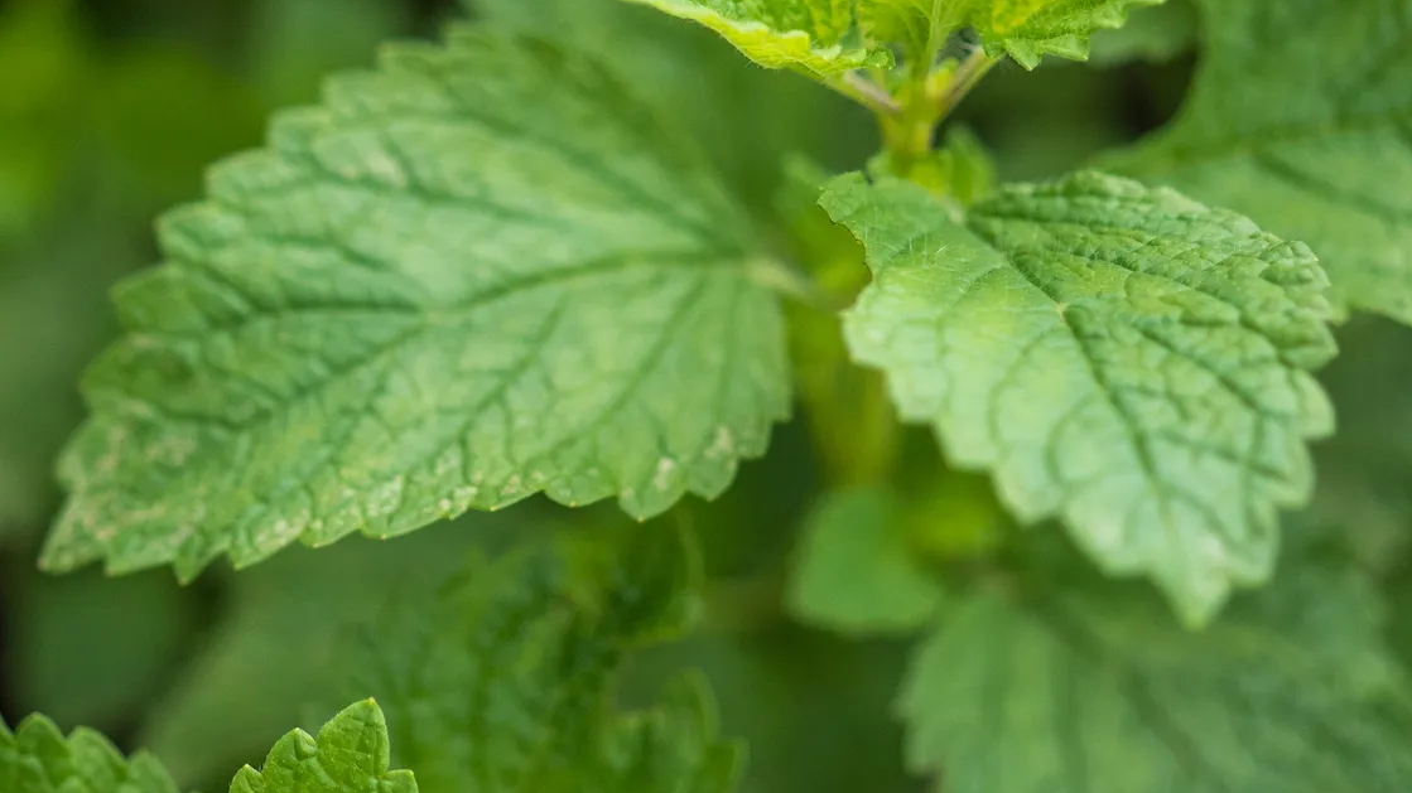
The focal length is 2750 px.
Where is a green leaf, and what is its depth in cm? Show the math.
Pixel: (427, 323)
Endpoints: (71, 445), (743, 226)
Size in the image = √((743 - 71)² + (445 - 226)²) = 707 px
Real size ≈ 4.6 cm
Depth = focal length · real size / size in the image = 2750 · 4.6 / 707 = 17.9 cm
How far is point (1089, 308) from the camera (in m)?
0.158
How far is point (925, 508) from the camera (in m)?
0.204
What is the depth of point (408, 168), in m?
0.185
